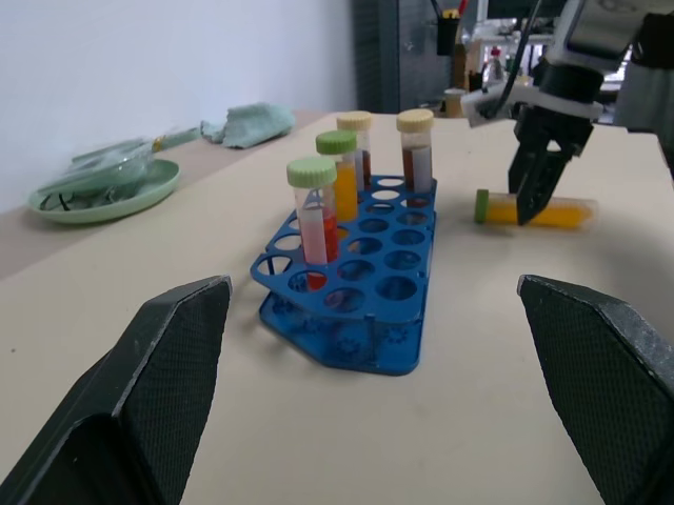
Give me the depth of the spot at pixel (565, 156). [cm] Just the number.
35.6

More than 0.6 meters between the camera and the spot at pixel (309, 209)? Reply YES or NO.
NO.

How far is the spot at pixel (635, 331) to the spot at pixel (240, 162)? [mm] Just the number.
673

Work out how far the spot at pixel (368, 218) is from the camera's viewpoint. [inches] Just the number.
14.5

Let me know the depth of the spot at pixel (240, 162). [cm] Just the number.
68.5

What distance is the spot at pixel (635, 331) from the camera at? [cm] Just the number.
6.8

